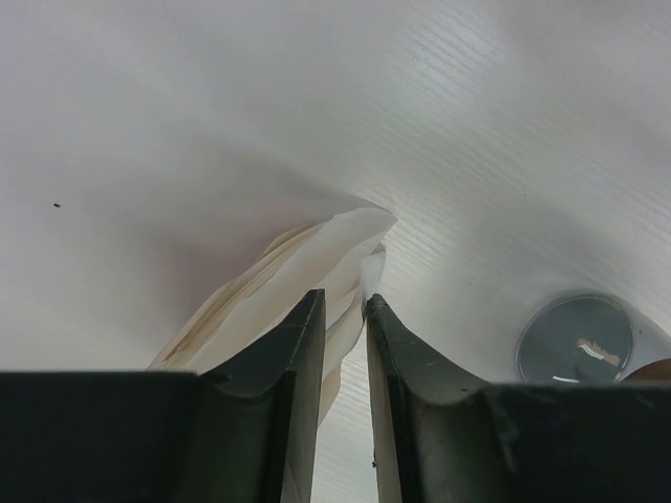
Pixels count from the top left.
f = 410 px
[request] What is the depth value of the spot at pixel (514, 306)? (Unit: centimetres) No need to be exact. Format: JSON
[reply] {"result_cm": 27}
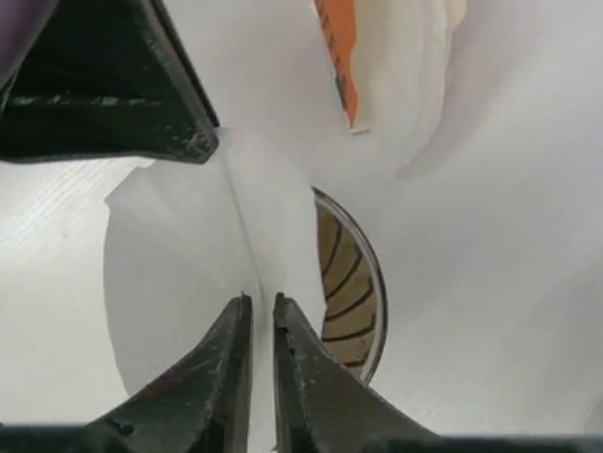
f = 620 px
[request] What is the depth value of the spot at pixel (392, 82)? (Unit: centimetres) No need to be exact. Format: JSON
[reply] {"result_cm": 39}
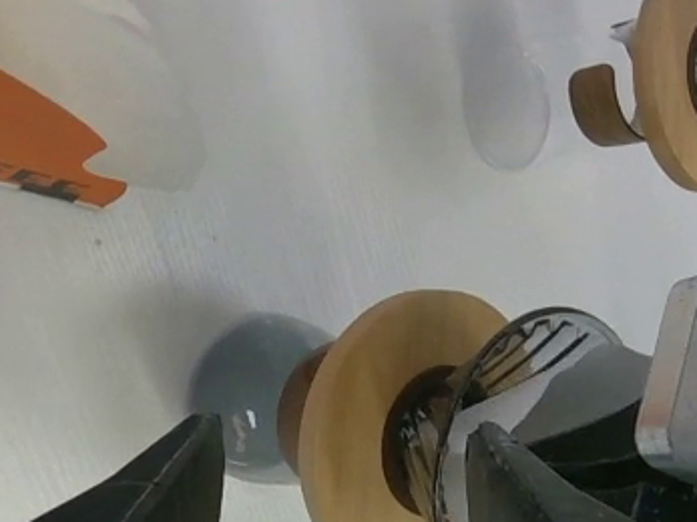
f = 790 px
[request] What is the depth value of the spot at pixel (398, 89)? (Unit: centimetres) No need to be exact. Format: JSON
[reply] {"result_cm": 48}
